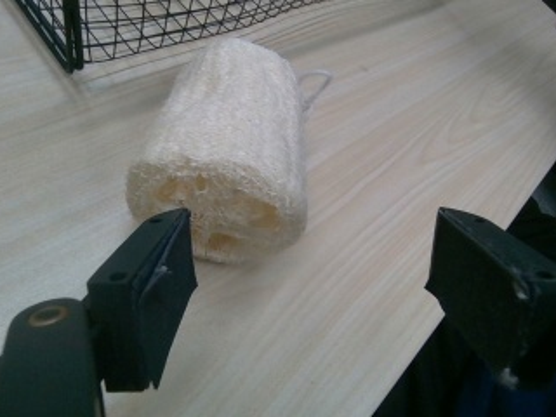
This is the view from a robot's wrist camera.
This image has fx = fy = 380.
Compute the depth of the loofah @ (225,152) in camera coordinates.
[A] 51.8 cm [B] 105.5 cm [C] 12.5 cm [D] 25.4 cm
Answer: [C] 12.5 cm
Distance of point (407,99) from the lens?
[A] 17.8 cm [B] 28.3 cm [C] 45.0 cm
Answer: [B] 28.3 cm
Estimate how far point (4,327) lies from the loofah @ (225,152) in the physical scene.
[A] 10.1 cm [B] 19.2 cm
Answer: [A] 10.1 cm
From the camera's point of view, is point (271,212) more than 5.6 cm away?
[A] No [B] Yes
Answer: [B] Yes
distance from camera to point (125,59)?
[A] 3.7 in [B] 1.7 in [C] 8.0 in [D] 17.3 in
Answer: [C] 8.0 in
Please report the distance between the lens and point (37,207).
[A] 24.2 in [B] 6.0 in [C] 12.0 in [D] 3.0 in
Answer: [B] 6.0 in
